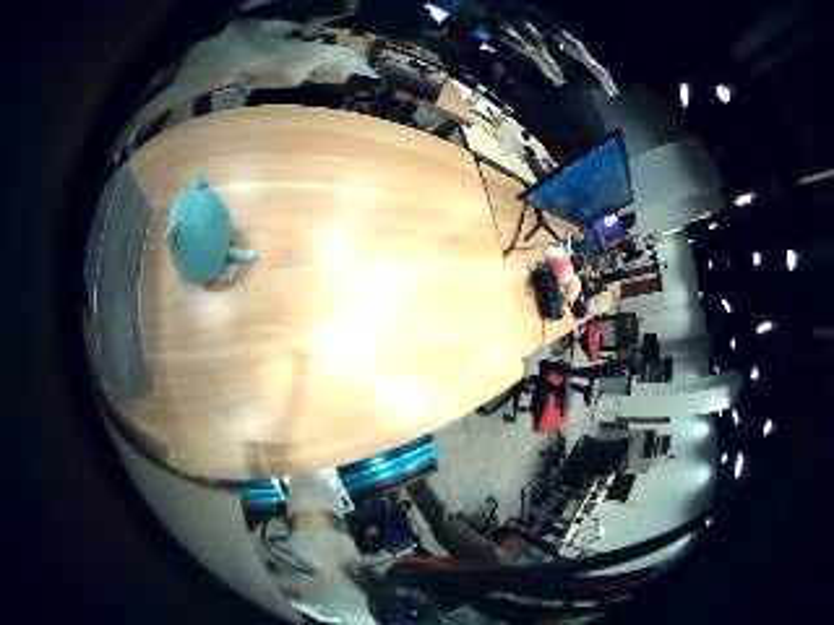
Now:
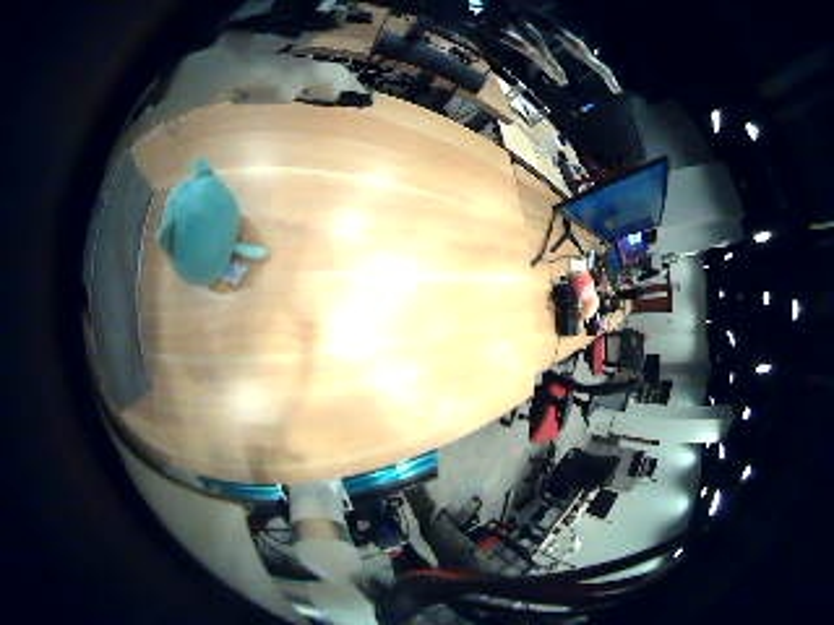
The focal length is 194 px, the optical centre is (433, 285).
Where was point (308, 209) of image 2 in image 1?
[293, 217]
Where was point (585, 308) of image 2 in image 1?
[566, 290]
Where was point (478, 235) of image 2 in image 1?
[450, 230]
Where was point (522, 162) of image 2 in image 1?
[487, 160]
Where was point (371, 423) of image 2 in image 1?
[365, 412]
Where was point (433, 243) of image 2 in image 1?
[408, 239]
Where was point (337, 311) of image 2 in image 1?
[324, 305]
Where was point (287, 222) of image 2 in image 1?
[275, 230]
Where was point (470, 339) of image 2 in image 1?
[453, 326]
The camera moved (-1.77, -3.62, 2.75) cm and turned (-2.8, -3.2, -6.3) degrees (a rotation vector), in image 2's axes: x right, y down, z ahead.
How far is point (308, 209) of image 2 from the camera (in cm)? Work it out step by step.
In image 1: (293, 217)
Lens distortion: too large to triangulate
Depth ~ 24.3 cm
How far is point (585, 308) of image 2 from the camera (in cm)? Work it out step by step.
In image 1: (566, 290)
Lens distortion: too large to triangulate
Depth ~ 70.4 cm
